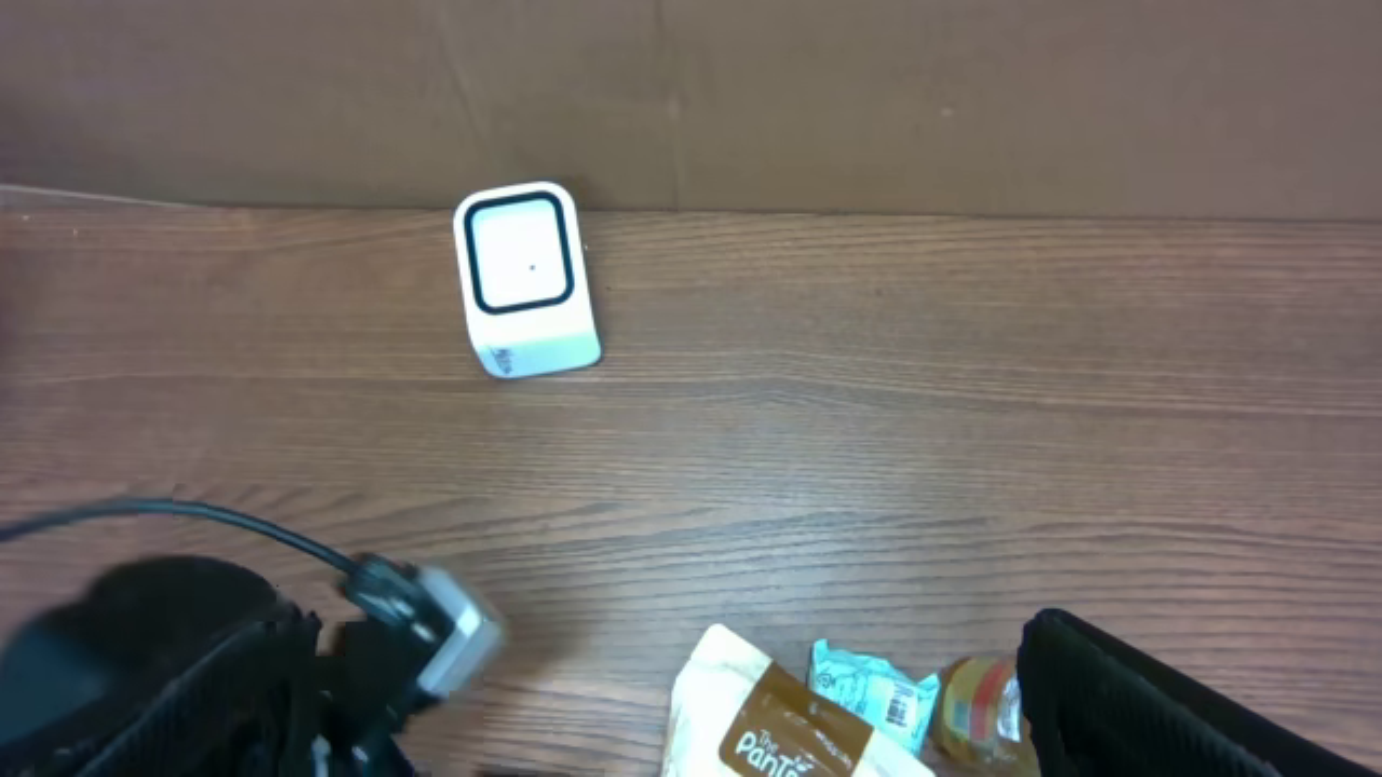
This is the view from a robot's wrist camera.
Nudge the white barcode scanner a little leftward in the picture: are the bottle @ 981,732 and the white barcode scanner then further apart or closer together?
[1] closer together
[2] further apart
2
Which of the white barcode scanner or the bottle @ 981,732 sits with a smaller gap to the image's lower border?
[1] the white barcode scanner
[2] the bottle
2
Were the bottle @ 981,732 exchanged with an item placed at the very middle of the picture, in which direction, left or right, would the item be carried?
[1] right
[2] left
1
